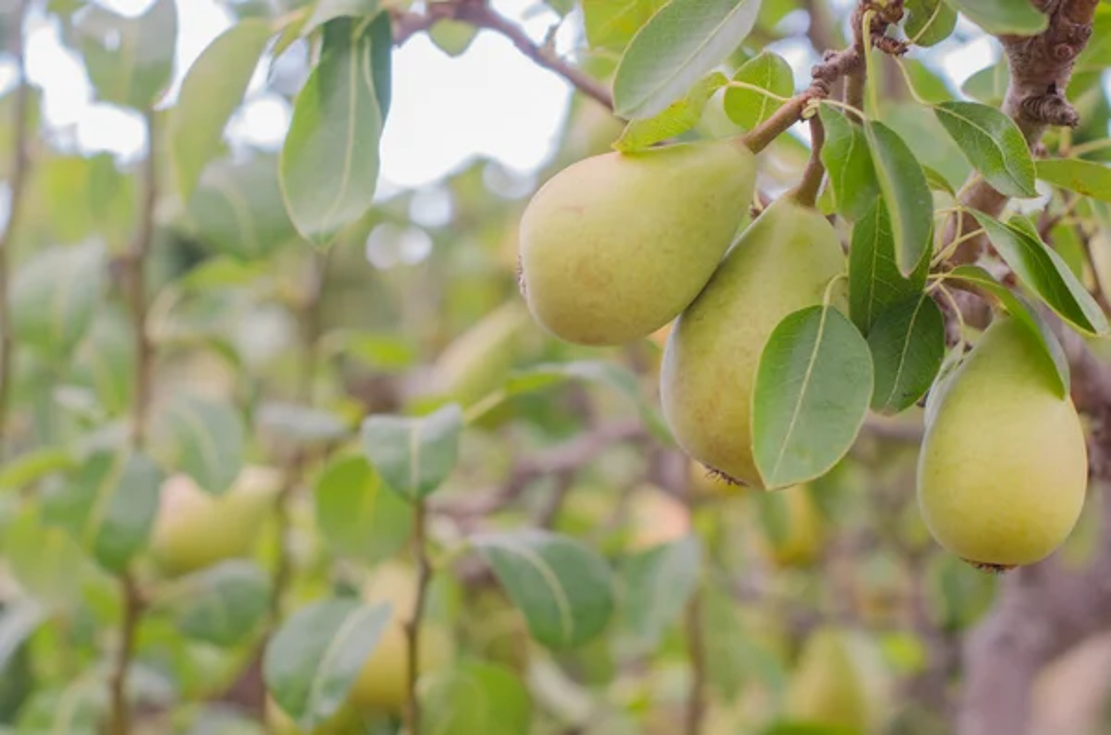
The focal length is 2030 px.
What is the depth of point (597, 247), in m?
0.60
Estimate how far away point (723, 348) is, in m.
0.61
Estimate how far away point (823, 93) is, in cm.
61.0
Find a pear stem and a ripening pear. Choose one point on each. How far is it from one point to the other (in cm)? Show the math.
Pear stem: at (811, 167), depth ≈ 63.3 cm
Ripening pear: at (741, 334), depth ≈ 60.7 cm
Gap across the image ≈ 5.8 cm
Depth gap = 63.3 - 60.7 = 2.6 cm
Straight-line distance = √(gap across the image² + depth gap²) = √(5.8² + 2.6²) = 6.4 cm
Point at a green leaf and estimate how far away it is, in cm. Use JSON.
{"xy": [334, 137], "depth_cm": 69.3}
